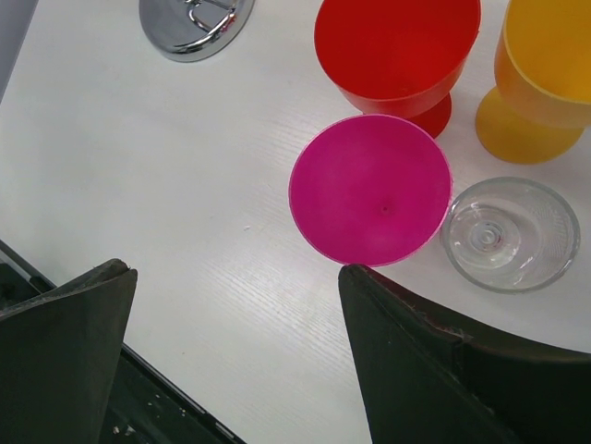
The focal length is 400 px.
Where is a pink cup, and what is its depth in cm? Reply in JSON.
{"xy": [371, 176], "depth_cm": 28.2}
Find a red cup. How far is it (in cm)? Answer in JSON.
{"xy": [393, 45], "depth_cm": 26.8}
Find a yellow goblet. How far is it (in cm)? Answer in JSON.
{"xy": [537, 108], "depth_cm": 20.2}
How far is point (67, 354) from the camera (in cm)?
9.4
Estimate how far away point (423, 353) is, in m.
0.082
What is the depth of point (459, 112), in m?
0.343
